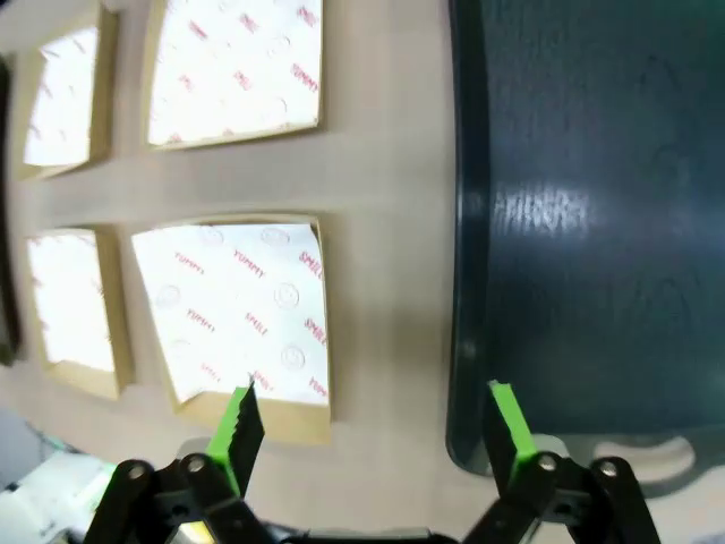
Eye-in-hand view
the black tray at (x=589, y=226) or the paper-lined box at (x=232, y=300) in front: the black tray
camera-to-pixel (x=145, y=69) distance: 238 millimetres
farther one between pixel (x=74, y=433) and pixel (x=484, y=372): pixel (x=74, y=433)
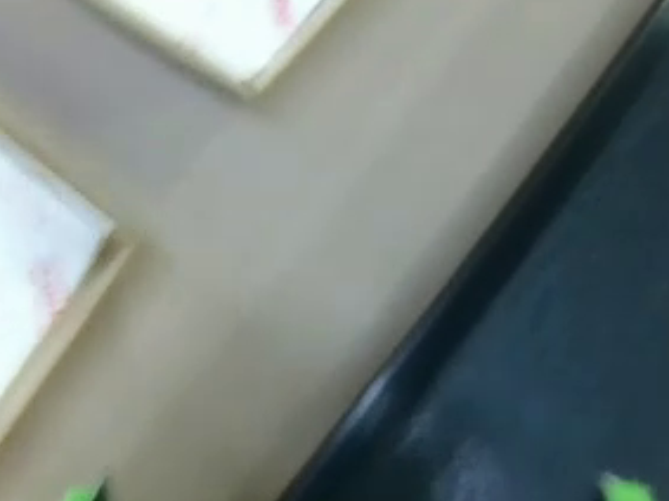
camera-to-pixel (x=55, y=457) distance: 248 millimetres
